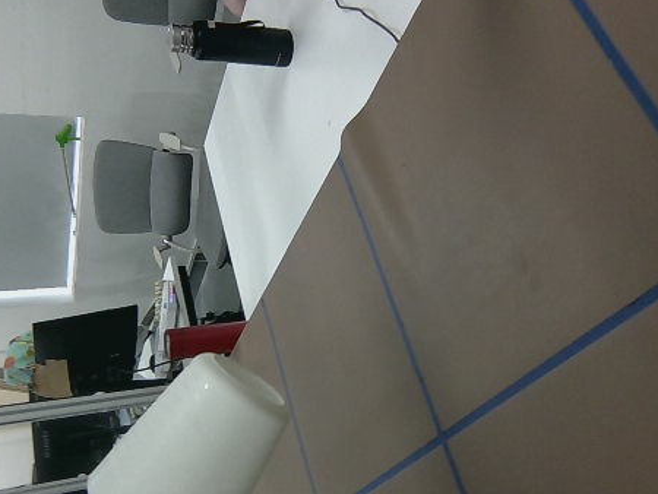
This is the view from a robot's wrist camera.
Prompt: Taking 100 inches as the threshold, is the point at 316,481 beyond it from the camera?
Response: nope

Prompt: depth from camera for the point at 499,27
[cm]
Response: 61.9 centimetres

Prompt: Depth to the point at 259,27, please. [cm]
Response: 128.2 centimetres

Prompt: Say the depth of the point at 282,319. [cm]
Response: 114.9 centimetres

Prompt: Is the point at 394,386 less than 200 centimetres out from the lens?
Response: yep

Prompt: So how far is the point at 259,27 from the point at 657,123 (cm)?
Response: 94.1 centimetres

